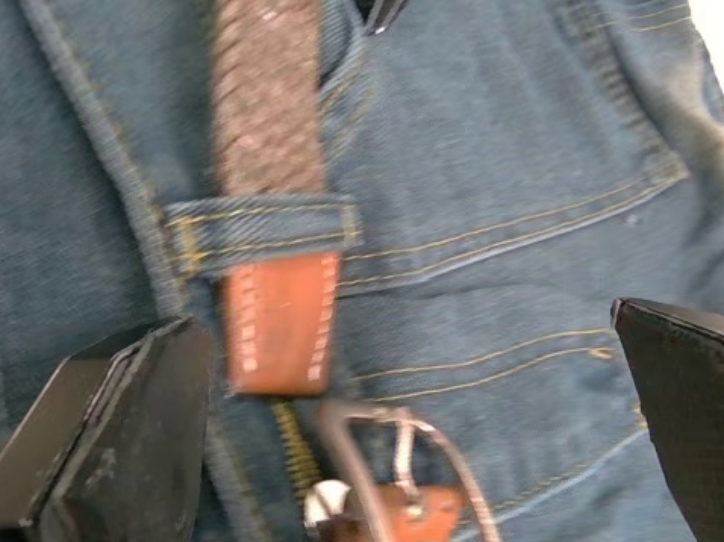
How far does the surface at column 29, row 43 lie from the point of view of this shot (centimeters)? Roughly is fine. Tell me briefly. I'd say 12 cm.
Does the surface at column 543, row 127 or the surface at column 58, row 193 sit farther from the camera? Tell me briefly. The surface at column 543, row 127 is further.
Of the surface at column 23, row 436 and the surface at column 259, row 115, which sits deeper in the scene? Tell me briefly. That's the surface at column 259, row 115.
